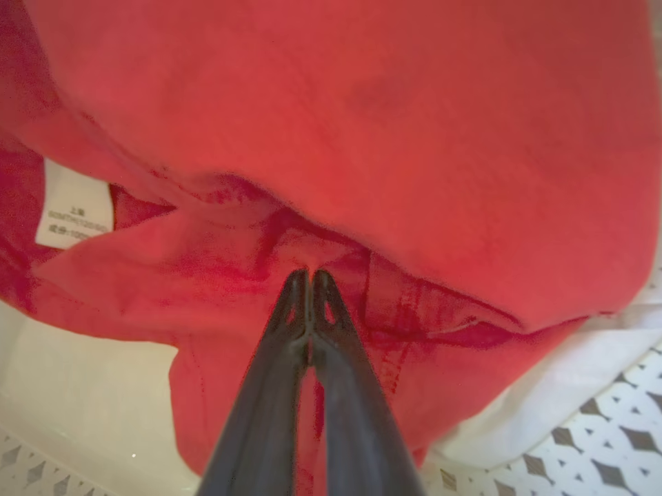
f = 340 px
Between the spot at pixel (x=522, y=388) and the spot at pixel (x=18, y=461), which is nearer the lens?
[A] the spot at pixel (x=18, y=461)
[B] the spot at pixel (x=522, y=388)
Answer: B
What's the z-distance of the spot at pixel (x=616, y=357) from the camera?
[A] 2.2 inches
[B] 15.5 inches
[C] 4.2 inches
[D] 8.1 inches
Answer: C
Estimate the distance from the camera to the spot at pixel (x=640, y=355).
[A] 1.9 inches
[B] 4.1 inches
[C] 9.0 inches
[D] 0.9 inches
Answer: B
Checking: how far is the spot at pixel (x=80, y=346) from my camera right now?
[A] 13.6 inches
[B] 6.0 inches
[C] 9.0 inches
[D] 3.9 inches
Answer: B
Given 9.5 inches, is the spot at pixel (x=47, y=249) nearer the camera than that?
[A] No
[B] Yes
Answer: B
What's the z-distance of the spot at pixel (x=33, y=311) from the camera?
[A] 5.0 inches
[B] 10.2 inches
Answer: A
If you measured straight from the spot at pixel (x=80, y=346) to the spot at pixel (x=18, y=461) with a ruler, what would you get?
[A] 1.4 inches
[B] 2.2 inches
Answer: B
